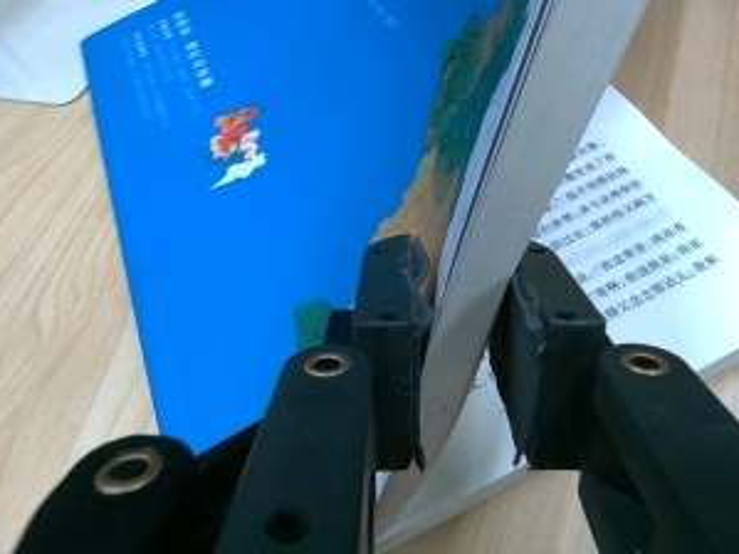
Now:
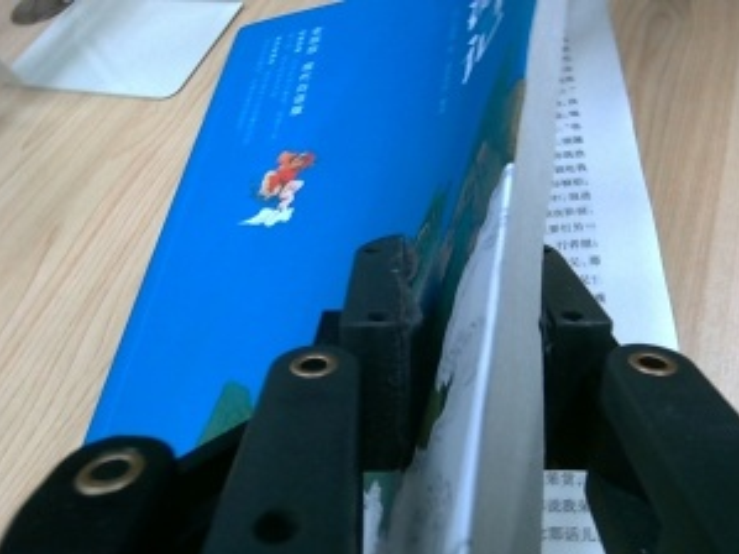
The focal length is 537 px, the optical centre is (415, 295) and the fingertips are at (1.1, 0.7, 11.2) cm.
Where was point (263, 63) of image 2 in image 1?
[134, 58]
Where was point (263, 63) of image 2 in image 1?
[134, 58]
